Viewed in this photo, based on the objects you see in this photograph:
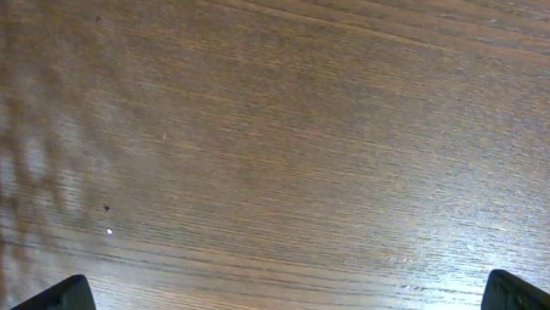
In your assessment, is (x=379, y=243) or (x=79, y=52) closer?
(x=79, y=52)

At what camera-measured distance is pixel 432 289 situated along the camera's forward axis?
23.3 cm

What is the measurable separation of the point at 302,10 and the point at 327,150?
7.1 centimetres

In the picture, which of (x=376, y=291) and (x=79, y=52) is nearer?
(x=79, y=52)

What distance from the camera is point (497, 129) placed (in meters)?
0.194

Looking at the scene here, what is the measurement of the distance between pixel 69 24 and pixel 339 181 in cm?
15.8

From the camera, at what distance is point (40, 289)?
0.867 feet

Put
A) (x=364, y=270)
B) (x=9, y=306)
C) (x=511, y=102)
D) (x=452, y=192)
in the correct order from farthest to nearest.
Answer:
(x=9, y=306)
(x=364, y=270)
(x=452, y=192)
(x=511, y=102)

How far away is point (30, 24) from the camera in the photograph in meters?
0.199

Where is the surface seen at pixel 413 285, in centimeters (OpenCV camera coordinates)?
(8.3, 7.8, 23.3)

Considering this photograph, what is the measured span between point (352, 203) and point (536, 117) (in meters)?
0.102

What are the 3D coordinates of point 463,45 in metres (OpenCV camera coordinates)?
(0.088, -0.051, 0.181)

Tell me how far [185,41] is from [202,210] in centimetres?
9.4

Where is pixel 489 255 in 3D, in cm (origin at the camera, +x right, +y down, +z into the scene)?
(12.4, 5.8, 22.1)

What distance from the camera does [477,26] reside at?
0.581 feet

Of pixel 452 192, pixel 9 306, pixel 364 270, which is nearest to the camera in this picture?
pixel 452 192

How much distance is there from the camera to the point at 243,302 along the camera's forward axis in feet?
0.823

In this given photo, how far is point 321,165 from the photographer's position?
0.692 ft

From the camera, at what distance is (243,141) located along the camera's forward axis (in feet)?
0.690

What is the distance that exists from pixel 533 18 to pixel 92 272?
11.12 inches

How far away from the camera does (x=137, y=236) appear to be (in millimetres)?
240

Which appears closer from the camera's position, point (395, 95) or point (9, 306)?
point (395, 95)

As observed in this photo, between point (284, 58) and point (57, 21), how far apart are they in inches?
4.46
